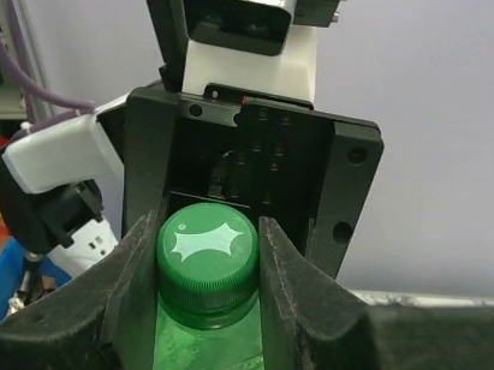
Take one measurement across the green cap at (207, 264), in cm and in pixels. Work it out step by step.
Actual span ≈ 3.5 cm
Edge pixels: (207, 203), (207, 327)
Apparent span = 327 - 203 = 124 px
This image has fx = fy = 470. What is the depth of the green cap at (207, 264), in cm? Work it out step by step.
Distance from the camera = focal length · actual span / apparent span = 470 · 3.5 / 124 = 13.3 cm
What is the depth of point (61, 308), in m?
0.079
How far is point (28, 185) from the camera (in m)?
0.467
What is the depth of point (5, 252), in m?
0.740
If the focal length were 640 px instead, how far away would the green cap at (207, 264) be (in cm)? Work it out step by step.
Distance from the camera = focal length · actual span / apparent span = 640 · 3.5 / 124 = 18.1 cm
